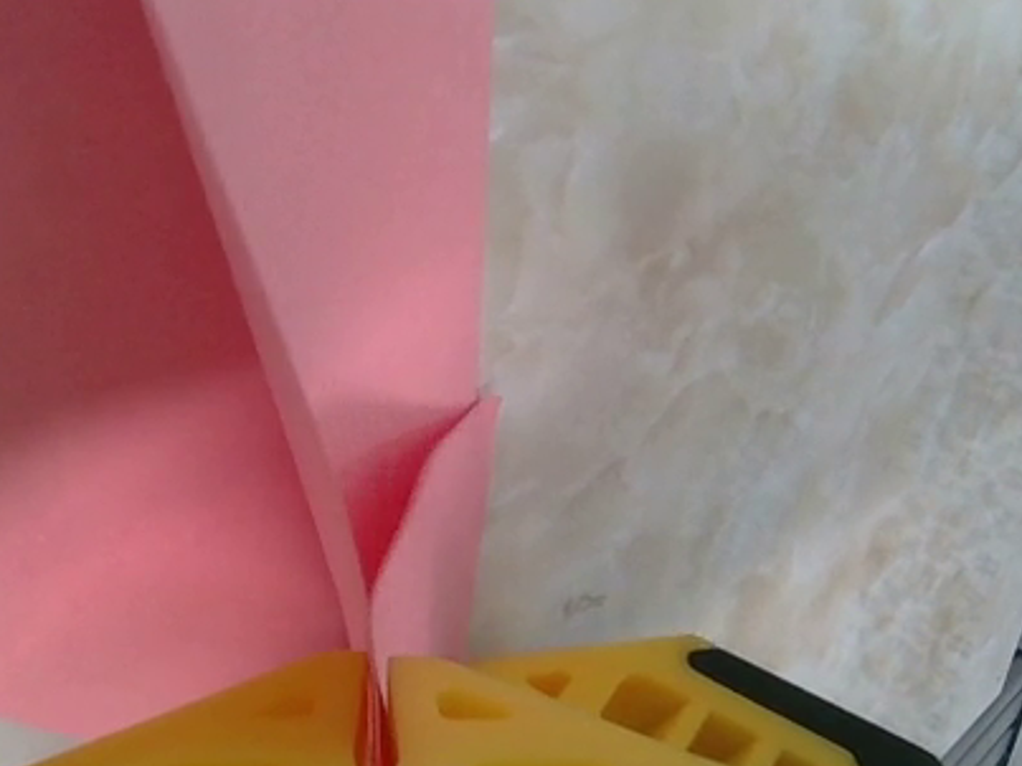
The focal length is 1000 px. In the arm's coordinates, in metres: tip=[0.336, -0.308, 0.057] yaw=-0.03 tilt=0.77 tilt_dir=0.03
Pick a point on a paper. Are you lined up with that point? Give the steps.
Paper: at (102, 376)
Where the gripper would land, going straight down: (158, 529)
Offset right in the image ≈ -0.005 m
Offset up in the image ≈ 0.022 m
Image right, in the arm's axes = (cos(yaw), sin(yaw)) = (cos(-0.03), sin(-0.03)) = (1.000, -0.030)
Image up, in the arm's axes = (-sin(yaw), cos(yaw)) = (0.030, 1.000)
Move = offset right × image right + offset up × image up = -0.005 × (1.000, -0.030) + 0.022 × (0.030, 1.000) = (-0.004, 0.022) m
New position = tip + move = (0.336, -0.308) + (-0.004, 0.022) = (0.332, -0.286) m
Length of the move = √((-0.004)² + 0.022²) = 0.022 m
Lined up (within 0.02 m)? 0.022 ≥ 0.02, so no
